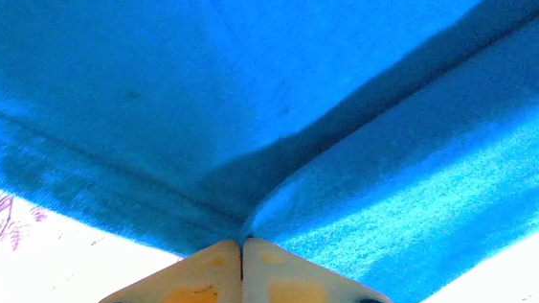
how far is the t-shirt @ (214, 36) off the gripper line vertically in the hand cam
A: down 2 inches B: up 2 inches
B: up 2 inches
distance camera the t-shirt @ (214, 36)
A: 3 inches B: 4 inches C: 2 inches D: 1 inch
A: 3 inches
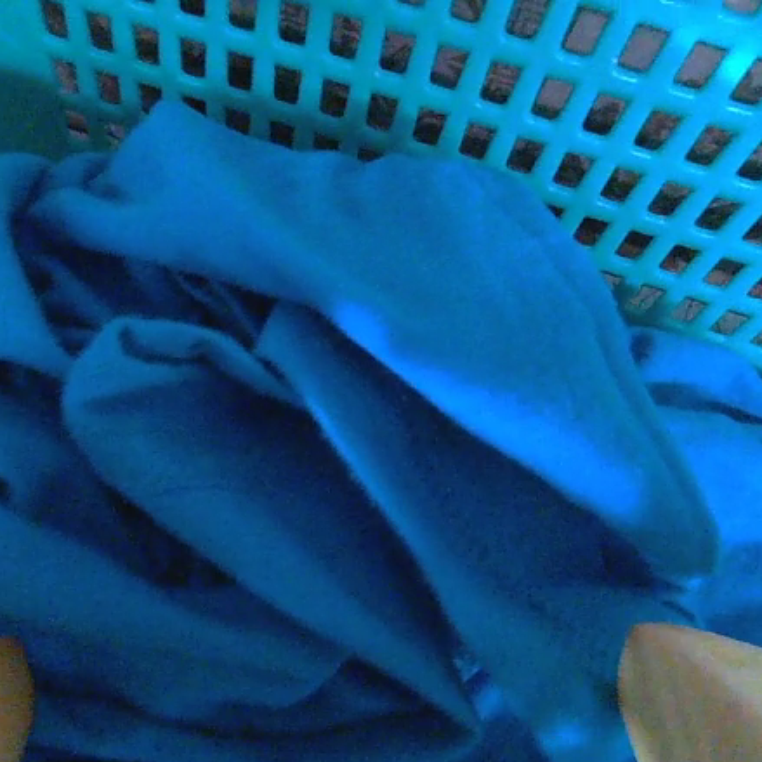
distance camera the t-shirt @ (358, 434)
A: 5 inches B: 14 inches C: 3 inches D: 9 inches
C: 3 inches
